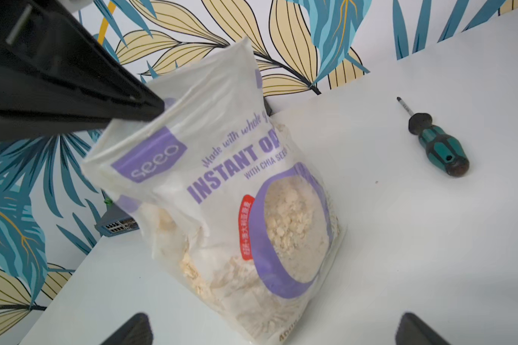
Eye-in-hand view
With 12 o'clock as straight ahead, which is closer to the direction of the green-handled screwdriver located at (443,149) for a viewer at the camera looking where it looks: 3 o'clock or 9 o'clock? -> 3 o'clock
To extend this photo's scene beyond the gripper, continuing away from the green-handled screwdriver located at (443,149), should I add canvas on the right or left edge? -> left
